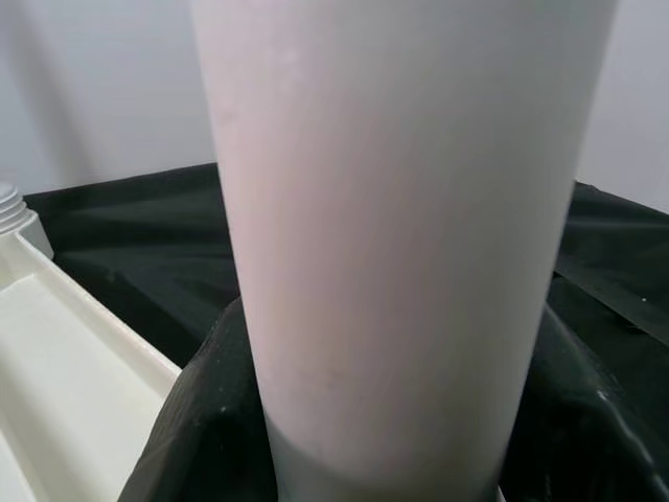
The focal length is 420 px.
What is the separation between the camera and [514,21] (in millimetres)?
41

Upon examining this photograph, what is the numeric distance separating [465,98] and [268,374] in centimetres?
4.1

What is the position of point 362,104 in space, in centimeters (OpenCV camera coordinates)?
(0.3, -1.5, 4.4)

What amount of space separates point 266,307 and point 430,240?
22 mm

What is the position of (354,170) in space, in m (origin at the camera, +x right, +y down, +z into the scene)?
(0.002, -0.008, 0.047)

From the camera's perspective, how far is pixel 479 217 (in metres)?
0.050

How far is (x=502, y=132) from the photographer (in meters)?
0.046

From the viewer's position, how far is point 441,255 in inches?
2.00

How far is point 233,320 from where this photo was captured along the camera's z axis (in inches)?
2.76

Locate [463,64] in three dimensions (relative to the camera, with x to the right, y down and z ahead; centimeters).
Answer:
(1.3, -1.8, 4.2)

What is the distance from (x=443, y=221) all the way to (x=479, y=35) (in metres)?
0.019

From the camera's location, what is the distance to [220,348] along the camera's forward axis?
0.064 metres

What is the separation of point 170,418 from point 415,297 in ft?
0.120

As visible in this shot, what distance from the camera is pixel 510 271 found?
0.178 feet

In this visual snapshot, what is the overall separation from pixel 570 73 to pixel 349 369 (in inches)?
1.64

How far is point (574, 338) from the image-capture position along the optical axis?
0.209 ft

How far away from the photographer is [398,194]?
4.7 cm
